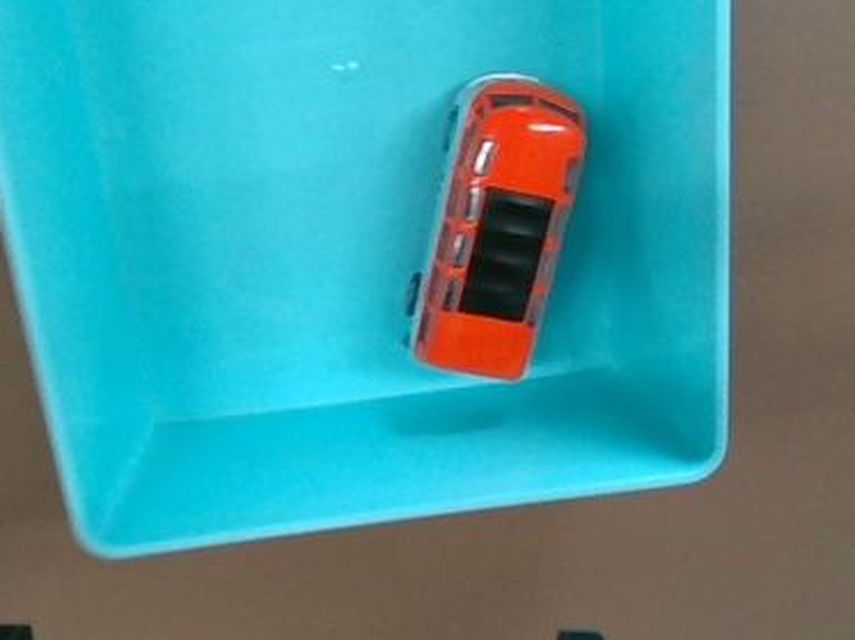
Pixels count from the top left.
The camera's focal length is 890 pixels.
Based on the photo, the length of the small orange-roofed toy bus is estimated at 0.12 m.
The estimated width of the small orange-roofed toy bus is 0.05 m.
The camera sees the small orange-roofed toy bus at a depth of 0.33 m.
